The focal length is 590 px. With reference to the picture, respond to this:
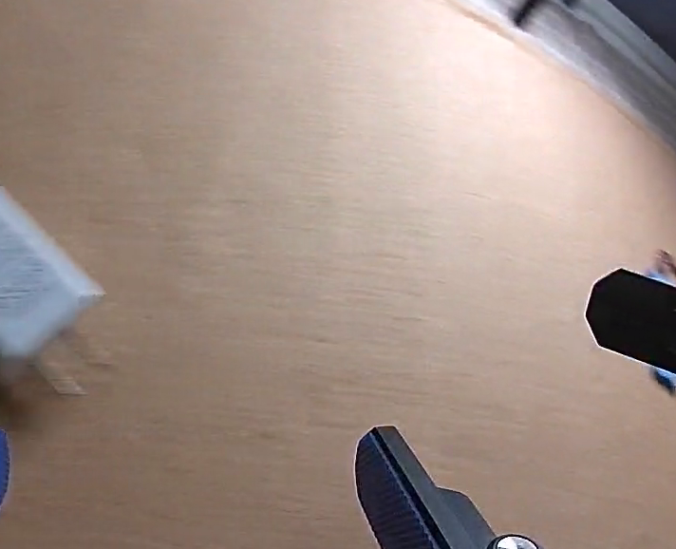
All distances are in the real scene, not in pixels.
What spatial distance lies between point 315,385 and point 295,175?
0.082 m

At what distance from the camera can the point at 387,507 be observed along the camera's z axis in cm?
9.2

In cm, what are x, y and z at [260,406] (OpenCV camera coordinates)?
(-2.3, 4.1, 17.6)

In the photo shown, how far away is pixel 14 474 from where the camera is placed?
0.128 metres

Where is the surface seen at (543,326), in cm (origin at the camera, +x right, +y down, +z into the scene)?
(10.2, 2.4, 27.2)

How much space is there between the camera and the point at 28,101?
0.173 m

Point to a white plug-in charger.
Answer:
(5, 289)

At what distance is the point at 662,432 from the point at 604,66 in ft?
1.178

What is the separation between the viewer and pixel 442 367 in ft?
0.735

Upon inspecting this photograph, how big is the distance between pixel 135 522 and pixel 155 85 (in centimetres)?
15.5

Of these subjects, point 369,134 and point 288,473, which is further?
point 369,134

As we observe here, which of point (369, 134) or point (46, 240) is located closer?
point (46, 240)

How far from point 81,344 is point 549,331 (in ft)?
0.703

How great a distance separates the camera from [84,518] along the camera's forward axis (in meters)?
0.134

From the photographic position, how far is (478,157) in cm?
29.7

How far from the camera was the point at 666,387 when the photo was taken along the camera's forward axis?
32.7 cm

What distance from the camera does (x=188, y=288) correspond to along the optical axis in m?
0.178

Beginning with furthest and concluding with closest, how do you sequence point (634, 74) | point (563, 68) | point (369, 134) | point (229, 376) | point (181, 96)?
1. point (634, 74)
2. point (563, 68)
3. point (369, 134)
4. point (181, 96)
5. point (229, 376)
